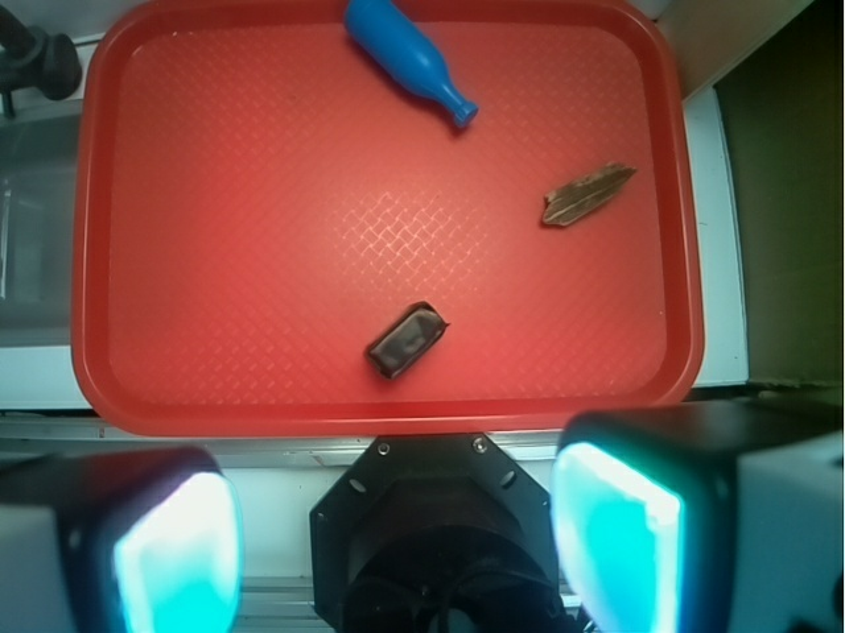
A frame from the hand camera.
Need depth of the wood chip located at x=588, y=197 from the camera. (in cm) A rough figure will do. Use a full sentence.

The camera sees the wood chip located at x=588, y=197 at a depth of 28 centimetres.

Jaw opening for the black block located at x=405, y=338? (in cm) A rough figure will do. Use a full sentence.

To fit around the black block located at x=405, y=338, the fingers should spread 2 centimetres.

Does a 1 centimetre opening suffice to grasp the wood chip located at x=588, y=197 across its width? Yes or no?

no

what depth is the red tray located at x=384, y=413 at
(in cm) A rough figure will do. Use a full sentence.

From the viewpoint of this photo, the red tray located at x=384, y=413 is 27 centimetres away.

